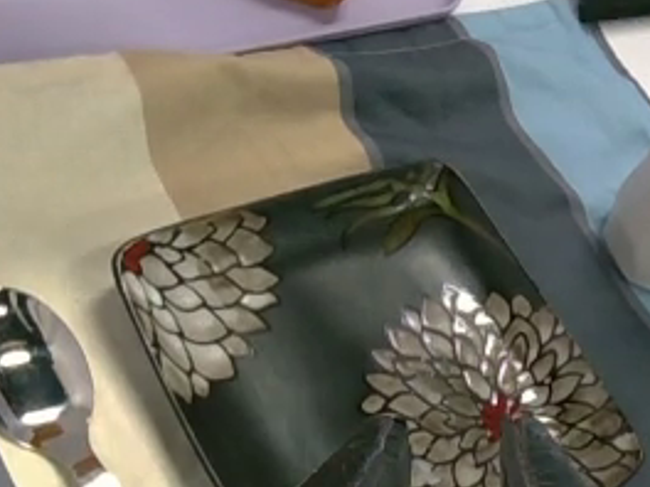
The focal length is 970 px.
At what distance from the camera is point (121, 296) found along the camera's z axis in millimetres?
393

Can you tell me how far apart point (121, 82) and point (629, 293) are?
0.929 ft

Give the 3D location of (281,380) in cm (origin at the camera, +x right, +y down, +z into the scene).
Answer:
(-1.7, 5.8, 41.4)

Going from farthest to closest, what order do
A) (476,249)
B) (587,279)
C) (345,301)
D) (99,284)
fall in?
(587,279)
(476,249)
(345,301)
(99,284)

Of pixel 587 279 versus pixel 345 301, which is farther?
pixel 587 279

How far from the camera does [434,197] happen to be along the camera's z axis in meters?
0.488

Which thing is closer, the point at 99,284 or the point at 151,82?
the point at 99,284

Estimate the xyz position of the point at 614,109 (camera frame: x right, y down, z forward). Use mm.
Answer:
(185, -86, 605)

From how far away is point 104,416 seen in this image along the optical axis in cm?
38.7

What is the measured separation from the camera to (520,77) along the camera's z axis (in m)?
0.585

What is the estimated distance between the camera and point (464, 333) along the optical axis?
18.12 inches

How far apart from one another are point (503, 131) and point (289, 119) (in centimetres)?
13.2

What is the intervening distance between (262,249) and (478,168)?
0.496 ft

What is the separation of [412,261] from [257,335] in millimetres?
92

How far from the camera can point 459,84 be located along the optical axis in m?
0.557

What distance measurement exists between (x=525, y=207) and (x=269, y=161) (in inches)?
5.71

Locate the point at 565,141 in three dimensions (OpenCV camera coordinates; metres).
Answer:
(0.144, -0.062, 0.572)

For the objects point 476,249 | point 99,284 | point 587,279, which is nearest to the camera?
point 99,284

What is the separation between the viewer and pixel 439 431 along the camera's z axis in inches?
16.78

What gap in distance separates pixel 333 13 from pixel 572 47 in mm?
167

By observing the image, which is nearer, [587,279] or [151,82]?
[151,82]

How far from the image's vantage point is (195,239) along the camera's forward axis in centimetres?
42.4

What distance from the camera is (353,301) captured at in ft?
1.474
